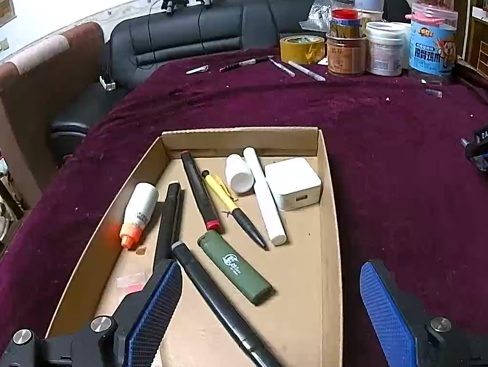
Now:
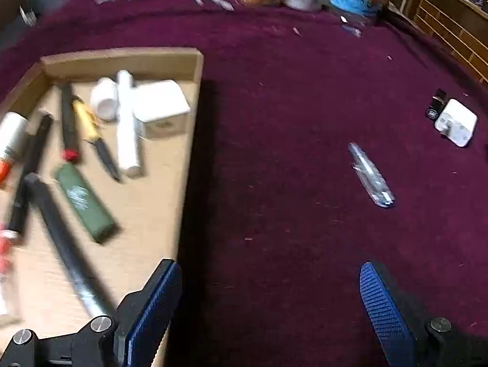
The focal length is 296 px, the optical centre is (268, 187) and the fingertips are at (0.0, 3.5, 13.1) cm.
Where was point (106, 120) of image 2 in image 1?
[240, 193]
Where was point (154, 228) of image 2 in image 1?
[309, 291]
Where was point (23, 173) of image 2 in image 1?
[159, 238]
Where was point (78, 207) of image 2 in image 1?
[231, 272]
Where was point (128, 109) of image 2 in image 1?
[263, 183]
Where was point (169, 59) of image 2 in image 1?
[290, 134]
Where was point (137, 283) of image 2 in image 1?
[298, 340]
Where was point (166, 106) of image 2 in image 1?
[300, 180]
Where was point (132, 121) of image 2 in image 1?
[270, 194]
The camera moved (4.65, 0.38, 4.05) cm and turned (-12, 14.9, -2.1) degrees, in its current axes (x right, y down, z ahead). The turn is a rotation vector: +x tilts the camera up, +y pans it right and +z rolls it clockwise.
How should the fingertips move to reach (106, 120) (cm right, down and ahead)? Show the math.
Same point in image 1: (240, 193)
Lens distortion: too large to triangulate
Depth by eye ≈ 24.4 cm
Right of the camera ≈ -15.3 cm
Down from the camera ≈ -6.3 cm
Offset = (right, down, depth) − fingertips = (-15.3, -6.3, 24.4) − (0.0, 3.5, 13.1) = (-15.3, -9.8, 11.3) cm
Between the fingers? no
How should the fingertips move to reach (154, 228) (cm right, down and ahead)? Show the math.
Same point in image 1: (309, 291)
Lens distortion: too large to triangulate
Depth by eye ≈ 19.1 cm
Right of the camera ≈ -7.8 cm
Down from the camera ≈ 2.8 cm
Offset = (right, down, depth) − fingertips = (-7.8, 2.8, 19.1) − (0.0, 3.5, 13.1) = (-7.8, -0.7, 6.0) cm
Between the fingers? no
